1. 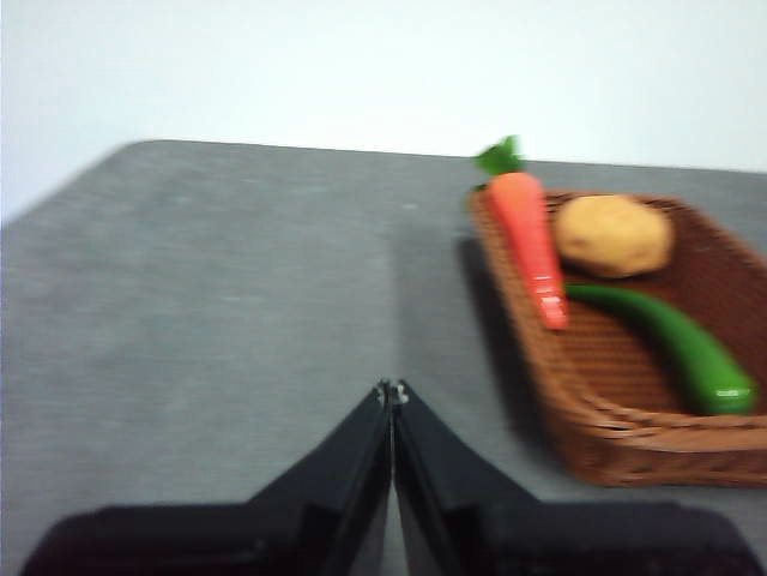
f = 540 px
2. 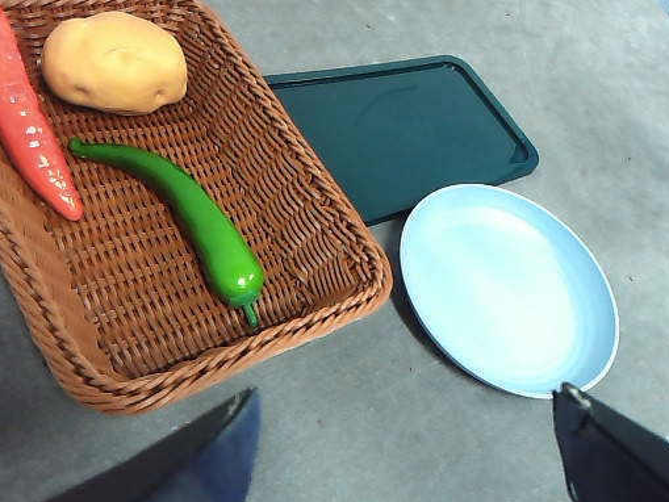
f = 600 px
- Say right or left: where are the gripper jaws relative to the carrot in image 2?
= right
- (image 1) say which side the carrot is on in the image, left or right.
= right
